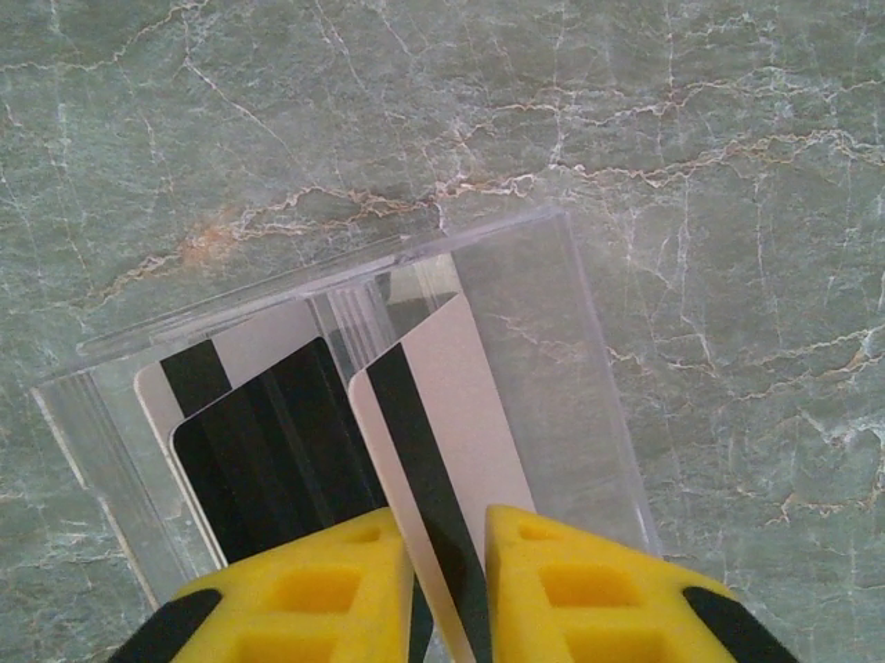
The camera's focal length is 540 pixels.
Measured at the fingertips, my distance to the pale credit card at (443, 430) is 0.8 inches.
